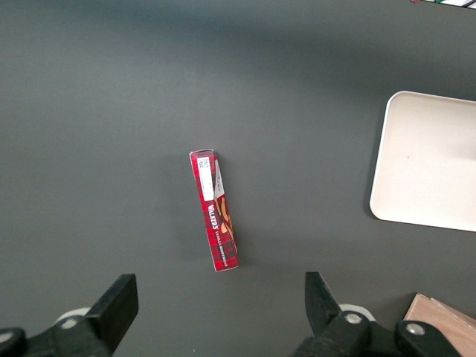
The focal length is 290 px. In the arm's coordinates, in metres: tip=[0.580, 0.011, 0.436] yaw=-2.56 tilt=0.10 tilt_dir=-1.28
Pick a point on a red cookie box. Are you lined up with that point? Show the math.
Red cookie box: at (216, 211)
Spot straight below the gripper: (227, 193)
Offset right in the image ≈ -0.017 m
Offset up in the image ≈ -0.020 m
Image right, in the arm's axes = (cos(yaw), sin(yaw)) = (cos(-2.56), sin(-2.56)) = (-0.836, -0.549)
Image up, in the arm's axes = (-sin(yaw), cos(yaw)) = (0.549, -0.836)
Move = offset right × image right + offset up × image up = -0.017 × (-0.836, -0.549) + (-0.020) × (0.549, -0.836) = (0.003, 0.026) m
Target = tip + move = (0.580, 0.011) + (0.003, 0.026) = (0.583, 0.037) m
Distance to move = √(0.003² + 0.026²) = 0.026 m
Lined up (within 0.02 m)? 0.026 ≥ 0.02, so no
